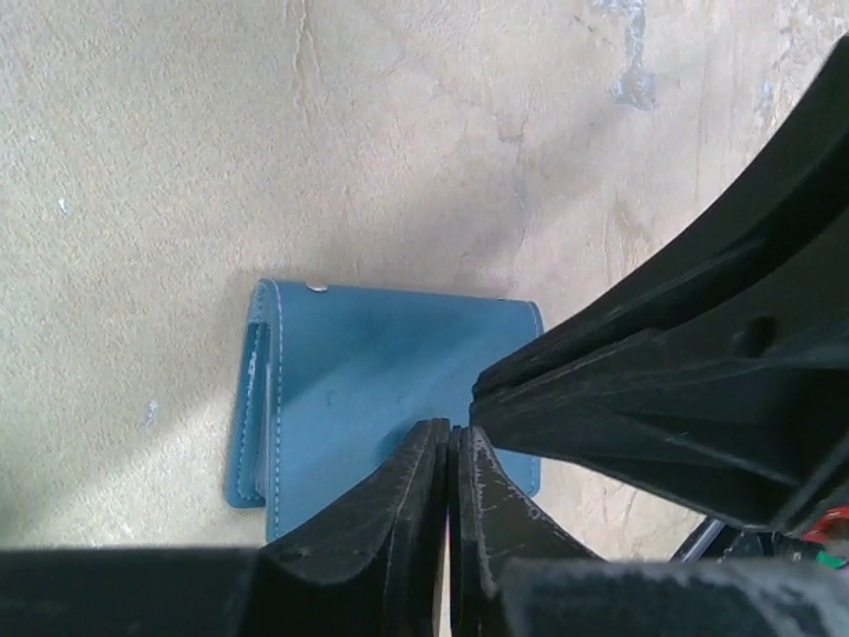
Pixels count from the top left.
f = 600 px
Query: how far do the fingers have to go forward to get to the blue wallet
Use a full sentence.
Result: Depth-wise, along the approach, the blue wallet lies in front of the fingers by 4.3 cm.
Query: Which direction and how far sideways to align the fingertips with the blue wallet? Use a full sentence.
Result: The off-center distance of the blue wallet from the gripper centerline is 3.0 cm left.
